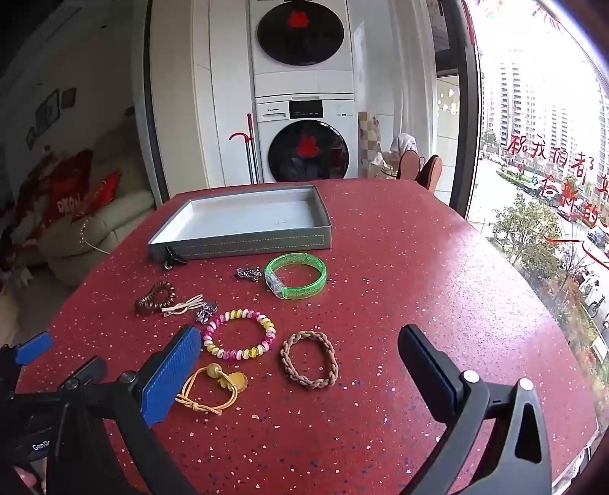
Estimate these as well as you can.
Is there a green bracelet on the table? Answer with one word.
Yes
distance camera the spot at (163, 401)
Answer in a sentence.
From where the picture was taken, the spot at (163, 401) is about 0.064 metres away.
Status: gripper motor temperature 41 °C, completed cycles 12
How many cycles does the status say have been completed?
12 cycles
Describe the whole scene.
Several bracelets and bands lie on a red speckled table in front of a shallow tray, with black gripper jaws showing at the bottom of the view. Behind the table are two stacked white machines with round dark doors. There is a sofa in a dim room on the left, and a window on the right looks out over trees and tall buildings.
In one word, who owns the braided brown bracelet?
Unknown
